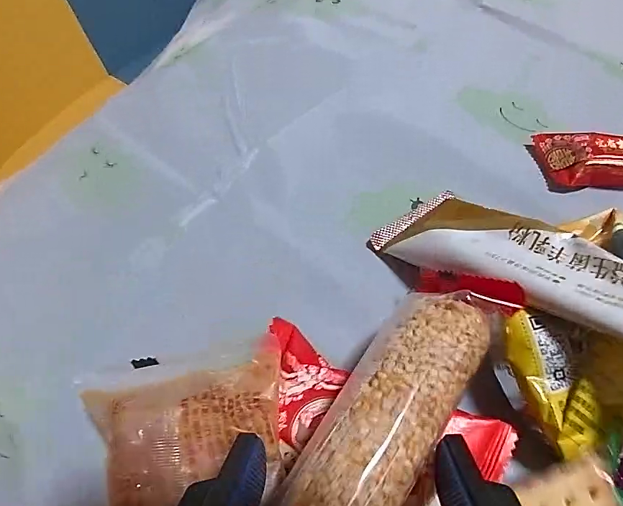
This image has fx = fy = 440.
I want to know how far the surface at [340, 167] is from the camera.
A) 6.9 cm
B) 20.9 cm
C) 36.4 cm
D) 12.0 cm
B

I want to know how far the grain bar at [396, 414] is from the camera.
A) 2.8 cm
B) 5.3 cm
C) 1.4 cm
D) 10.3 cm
D

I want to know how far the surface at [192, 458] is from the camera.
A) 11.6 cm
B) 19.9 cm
A

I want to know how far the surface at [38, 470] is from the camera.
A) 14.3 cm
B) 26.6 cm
A

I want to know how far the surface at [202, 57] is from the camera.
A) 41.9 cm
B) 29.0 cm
B

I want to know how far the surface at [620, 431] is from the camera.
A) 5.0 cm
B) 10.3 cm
B

